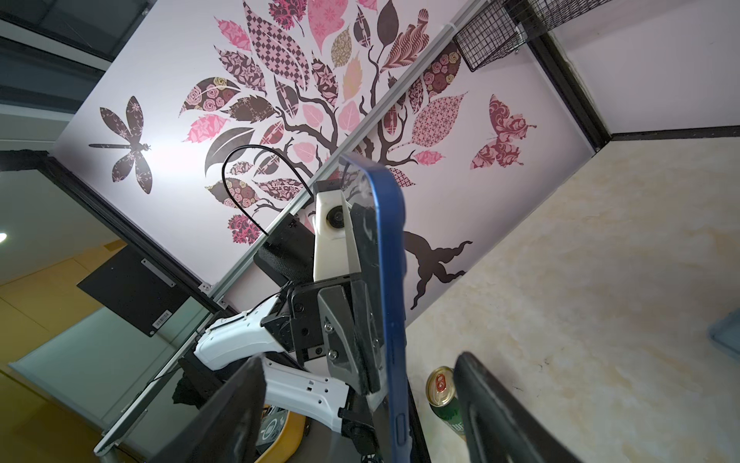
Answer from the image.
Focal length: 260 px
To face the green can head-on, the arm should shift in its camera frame down.
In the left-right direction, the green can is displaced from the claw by 12 cm to the right.
